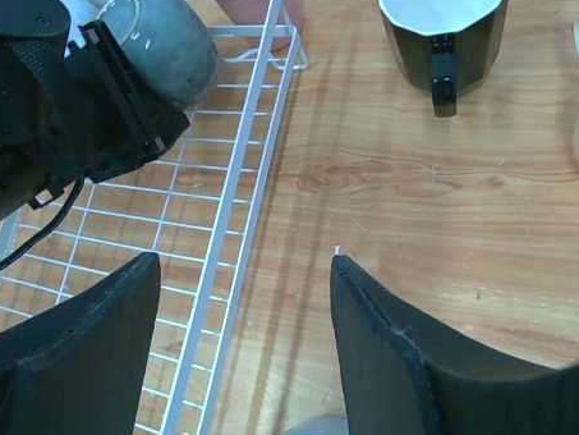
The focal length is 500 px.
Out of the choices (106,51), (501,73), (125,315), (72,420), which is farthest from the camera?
(501,73)

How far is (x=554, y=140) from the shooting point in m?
0.384

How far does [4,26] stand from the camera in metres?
0.192

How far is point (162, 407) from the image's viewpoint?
0.417 meters

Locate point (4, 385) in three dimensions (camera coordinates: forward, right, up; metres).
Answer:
(0.060, -0.035, -0.021)

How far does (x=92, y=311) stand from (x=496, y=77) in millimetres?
404

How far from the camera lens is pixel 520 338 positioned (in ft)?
1.156

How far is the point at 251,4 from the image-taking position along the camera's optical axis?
0.417 meters

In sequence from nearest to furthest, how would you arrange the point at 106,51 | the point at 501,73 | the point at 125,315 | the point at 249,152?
1. the point at 125,315
2. the point at 106,51
3. the point at 501,73
4. the point at 249,152

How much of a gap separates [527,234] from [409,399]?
0.339 m

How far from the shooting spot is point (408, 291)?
0.385m

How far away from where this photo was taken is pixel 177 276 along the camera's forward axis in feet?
1.478

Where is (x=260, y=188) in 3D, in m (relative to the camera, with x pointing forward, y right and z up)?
(0.395, -0.024, 0.023)

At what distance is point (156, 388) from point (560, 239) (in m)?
0.339

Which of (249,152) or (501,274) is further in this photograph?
(249,152)

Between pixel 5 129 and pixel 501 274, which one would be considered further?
pixel 501 274

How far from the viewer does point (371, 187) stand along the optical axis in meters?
0.419

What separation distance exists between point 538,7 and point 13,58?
0.408 metres

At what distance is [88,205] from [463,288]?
1.204ft

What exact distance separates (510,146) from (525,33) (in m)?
0.103

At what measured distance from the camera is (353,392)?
0.114m

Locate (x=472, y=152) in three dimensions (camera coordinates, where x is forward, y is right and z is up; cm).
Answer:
(40.1, 14.5, 5.2)

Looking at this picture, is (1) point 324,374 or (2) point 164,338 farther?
(2) point 164,338
